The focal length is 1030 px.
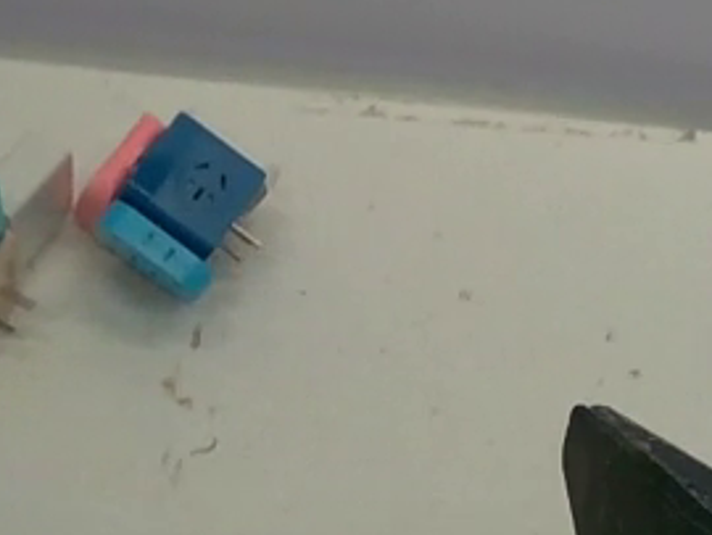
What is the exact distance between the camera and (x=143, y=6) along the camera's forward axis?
68.2cm

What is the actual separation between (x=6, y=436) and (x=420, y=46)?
1.277 ft

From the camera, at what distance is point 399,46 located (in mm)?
720

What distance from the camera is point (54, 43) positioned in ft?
2.292

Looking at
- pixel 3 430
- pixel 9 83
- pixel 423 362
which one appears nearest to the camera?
pixel 3 430

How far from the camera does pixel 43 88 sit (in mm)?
649

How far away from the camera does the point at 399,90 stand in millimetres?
732

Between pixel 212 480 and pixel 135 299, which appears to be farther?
pixel 135 299

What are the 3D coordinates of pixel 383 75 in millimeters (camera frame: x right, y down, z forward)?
(19, -138, 738)

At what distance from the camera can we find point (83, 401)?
52.6cm

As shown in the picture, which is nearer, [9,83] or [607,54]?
[9,83]

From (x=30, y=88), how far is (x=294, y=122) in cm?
17.0

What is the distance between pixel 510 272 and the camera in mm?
633

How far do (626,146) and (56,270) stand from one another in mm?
396

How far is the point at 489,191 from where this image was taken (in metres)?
0.670

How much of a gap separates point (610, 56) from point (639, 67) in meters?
0.027

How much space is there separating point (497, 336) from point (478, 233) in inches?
2.99

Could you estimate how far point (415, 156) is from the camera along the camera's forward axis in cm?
67.5

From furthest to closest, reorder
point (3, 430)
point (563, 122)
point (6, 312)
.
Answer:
point (563, 122) > point (6, 312) > point (3, 430)

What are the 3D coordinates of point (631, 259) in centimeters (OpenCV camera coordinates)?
(17.5, -0.5, 65.8)

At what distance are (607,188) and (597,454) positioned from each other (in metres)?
0.579

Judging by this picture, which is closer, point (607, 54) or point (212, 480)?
point (212, 480)

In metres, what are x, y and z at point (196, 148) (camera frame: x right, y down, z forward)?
(-0.085, -0.063, 0.544)
